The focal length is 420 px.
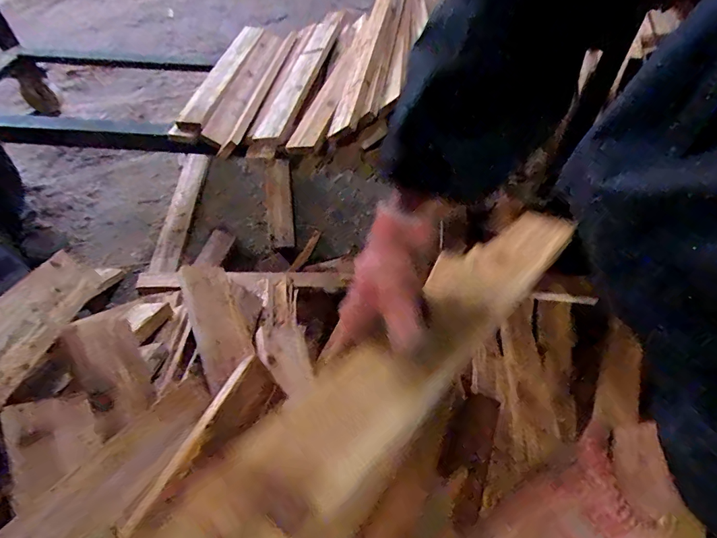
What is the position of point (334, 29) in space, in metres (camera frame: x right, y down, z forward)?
(-0.063, -0.633, 1.107)

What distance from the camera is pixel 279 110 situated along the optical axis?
0.870 metres

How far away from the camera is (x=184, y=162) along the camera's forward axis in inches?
45.96

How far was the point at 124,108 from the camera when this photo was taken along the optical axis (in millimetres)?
1288

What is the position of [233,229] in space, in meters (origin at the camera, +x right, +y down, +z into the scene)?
(-0.299, -0.094, 1.002)

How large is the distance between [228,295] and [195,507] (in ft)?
1.245

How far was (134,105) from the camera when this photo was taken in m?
1.294

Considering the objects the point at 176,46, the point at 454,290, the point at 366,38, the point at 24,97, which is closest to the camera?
the point at 454,290

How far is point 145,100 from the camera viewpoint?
4.323ft

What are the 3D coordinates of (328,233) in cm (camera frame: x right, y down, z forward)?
(-7.2, -8.5, 100.8)

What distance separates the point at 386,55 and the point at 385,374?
77.7 cm

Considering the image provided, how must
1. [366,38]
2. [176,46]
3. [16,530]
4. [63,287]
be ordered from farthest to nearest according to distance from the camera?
1. [176,46]
2. [366,38]
3. [63,287]
4. [16,530]

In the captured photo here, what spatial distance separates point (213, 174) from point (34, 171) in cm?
45.1

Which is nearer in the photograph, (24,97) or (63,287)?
(63,287)

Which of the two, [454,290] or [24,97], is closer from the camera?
[454,290]

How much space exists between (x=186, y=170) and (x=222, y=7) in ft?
3.820

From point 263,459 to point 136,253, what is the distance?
865 mm

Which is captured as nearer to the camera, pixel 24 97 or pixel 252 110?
pixel 252 110

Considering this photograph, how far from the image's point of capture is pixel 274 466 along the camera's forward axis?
236 millimetres

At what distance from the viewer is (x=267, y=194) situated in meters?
1.077

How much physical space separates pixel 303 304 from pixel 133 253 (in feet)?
1.530

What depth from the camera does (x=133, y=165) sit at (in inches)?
45.08

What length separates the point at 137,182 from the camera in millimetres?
1106
